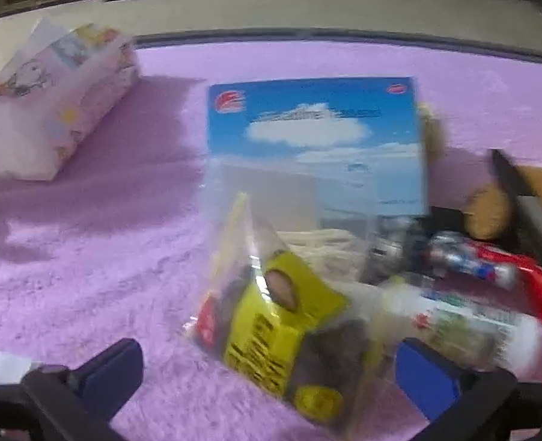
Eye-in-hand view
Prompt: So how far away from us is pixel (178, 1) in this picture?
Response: 172.9 centimetres.

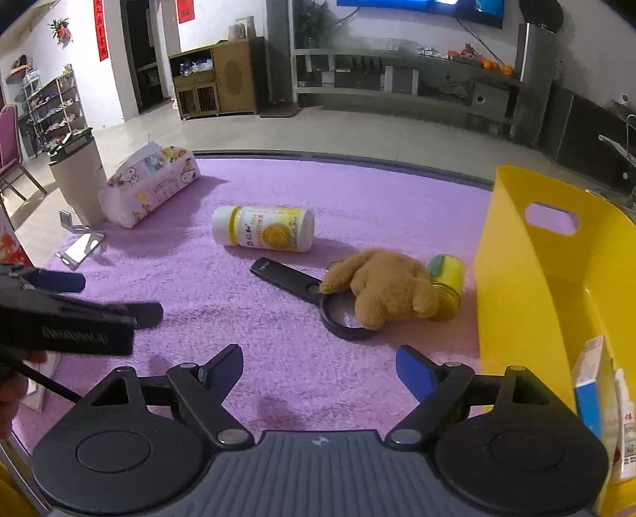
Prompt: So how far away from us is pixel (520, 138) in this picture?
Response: 168.2 centimetres.

